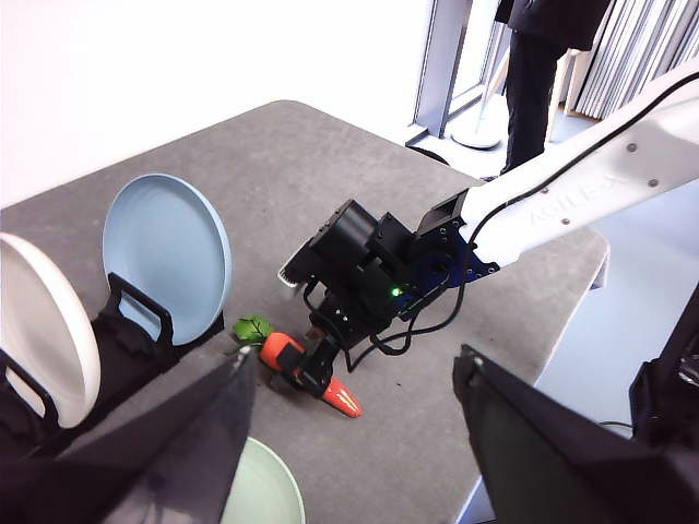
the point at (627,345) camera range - 174.2 cm
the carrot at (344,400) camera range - 56.7 cm
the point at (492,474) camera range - 10.7 cm
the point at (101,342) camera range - 60.8 cm
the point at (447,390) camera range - 61.2 cm
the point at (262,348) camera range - 60.0 cm
